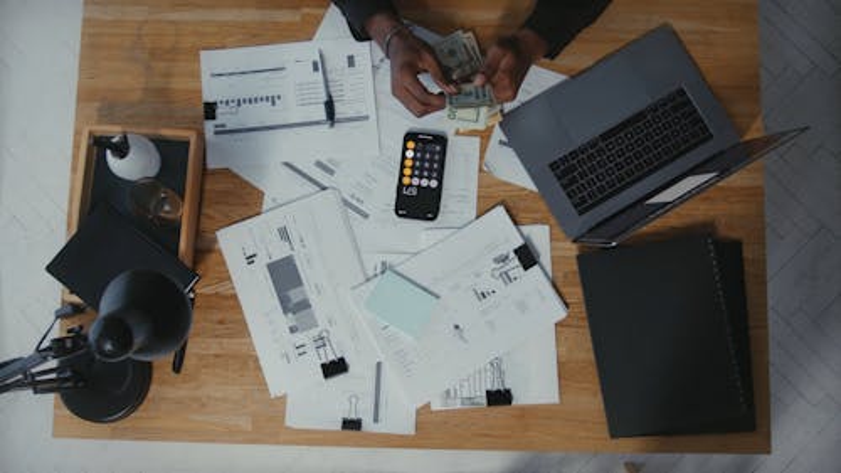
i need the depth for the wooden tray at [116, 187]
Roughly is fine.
156 centimetres.
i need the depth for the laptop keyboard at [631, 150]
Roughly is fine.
157 centimetres.
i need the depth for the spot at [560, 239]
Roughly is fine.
158 centimetres.
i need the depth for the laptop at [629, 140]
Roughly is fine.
157 centimetres.
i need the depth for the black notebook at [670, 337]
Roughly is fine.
153 centimetres.
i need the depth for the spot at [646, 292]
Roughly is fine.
154 centimetres.
